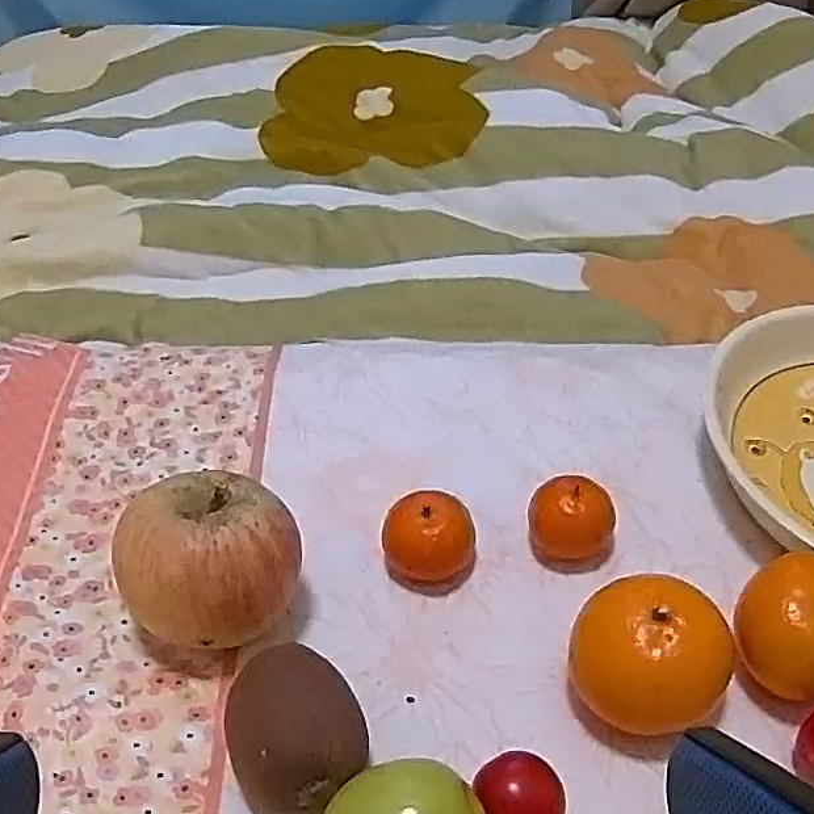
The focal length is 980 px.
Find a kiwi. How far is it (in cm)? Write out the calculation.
Location: (292, 717)
Endpoints: (230, 762), (359, 708)
Span in the image = sqrt((359 - 230)**2 + (762 - 708)**2) = 140 px
True span ~ 4.8 cm
Distance = focal length * true span / span in the image = 980 * 4.8 / 140 = 33.6 cm
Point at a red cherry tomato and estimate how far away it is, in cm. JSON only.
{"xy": [517, 788], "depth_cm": 31.5}
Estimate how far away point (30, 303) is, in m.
0.886
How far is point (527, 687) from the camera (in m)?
0.369
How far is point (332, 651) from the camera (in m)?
0.386
